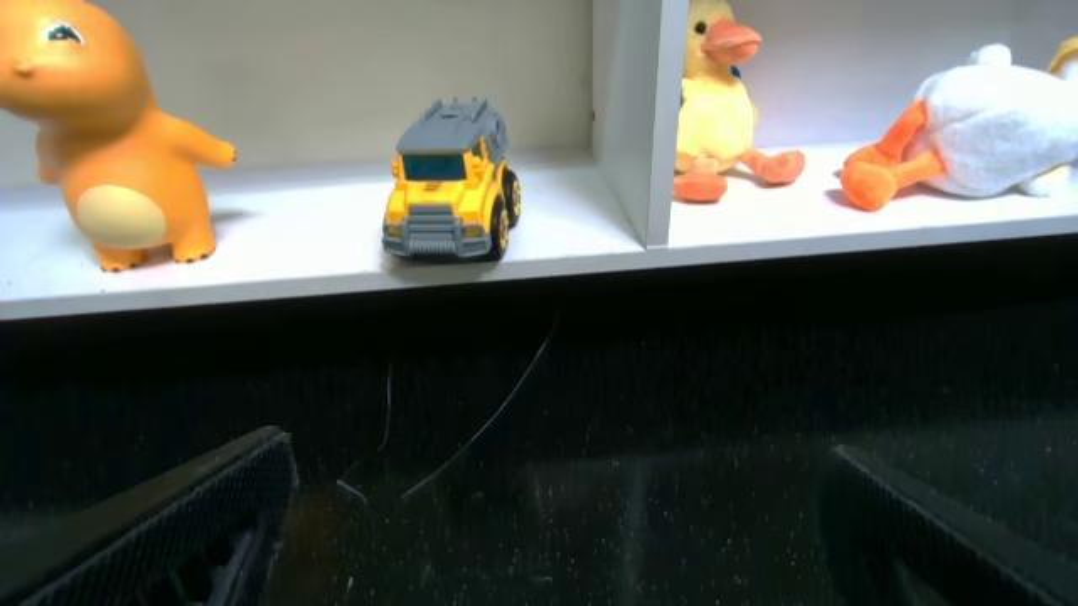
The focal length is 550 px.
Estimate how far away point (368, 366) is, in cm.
37.6
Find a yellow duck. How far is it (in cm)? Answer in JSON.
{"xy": [716, 125], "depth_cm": 34.8}
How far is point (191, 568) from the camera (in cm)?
7.6
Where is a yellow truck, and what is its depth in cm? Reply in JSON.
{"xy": [455, 199], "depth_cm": 26.8}
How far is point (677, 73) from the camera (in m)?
0.251
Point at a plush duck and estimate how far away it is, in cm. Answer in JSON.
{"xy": [982, 140], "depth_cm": 30.4}
